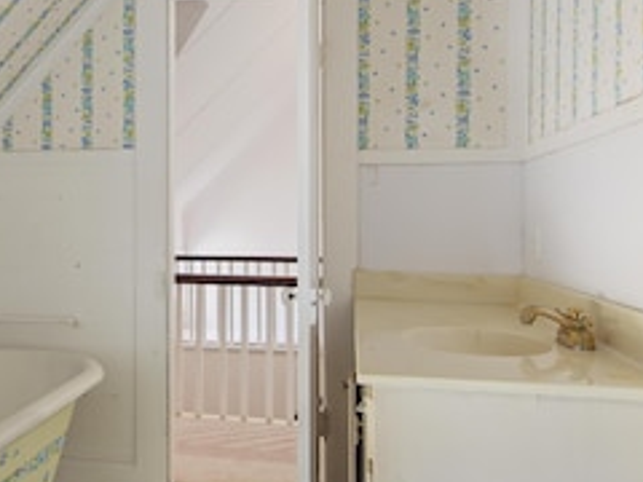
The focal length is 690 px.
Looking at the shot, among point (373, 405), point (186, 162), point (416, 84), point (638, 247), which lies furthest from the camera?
point (186, 162)

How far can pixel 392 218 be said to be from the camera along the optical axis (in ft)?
9.34

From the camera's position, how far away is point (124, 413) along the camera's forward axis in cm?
289

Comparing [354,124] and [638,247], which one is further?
[354,124]

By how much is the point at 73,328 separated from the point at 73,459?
0.58 metres

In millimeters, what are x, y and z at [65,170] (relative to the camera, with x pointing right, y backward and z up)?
(-1128, -2872, 313)

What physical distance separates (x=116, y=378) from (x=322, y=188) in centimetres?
120

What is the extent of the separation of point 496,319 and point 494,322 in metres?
0.07

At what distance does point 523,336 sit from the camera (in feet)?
7.28

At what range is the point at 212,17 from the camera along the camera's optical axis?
4947 millimetres

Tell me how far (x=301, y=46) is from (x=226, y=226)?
15.4ft

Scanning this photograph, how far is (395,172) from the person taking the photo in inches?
112

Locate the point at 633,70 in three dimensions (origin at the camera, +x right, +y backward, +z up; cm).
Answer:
(69, -180, 40)

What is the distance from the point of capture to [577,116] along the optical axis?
2.21 meters

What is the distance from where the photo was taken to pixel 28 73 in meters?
2.83

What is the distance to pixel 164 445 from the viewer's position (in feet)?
9.44

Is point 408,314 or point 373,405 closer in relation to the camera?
point 373,405

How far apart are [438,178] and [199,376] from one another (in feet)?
6.53

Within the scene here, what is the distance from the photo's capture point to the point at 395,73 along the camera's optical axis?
284cm

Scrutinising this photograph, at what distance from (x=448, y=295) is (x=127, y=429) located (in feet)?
4.70

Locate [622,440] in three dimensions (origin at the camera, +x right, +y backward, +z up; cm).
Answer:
(56, -150, -38)

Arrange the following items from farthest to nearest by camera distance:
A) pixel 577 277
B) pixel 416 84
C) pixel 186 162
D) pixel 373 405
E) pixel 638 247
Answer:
1. pixel 186 162
2. pixel 416 84
3. pixel 577 277
4. pixel 638 247
5. pixel 373 405

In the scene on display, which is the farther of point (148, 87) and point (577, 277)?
point (148, 87)
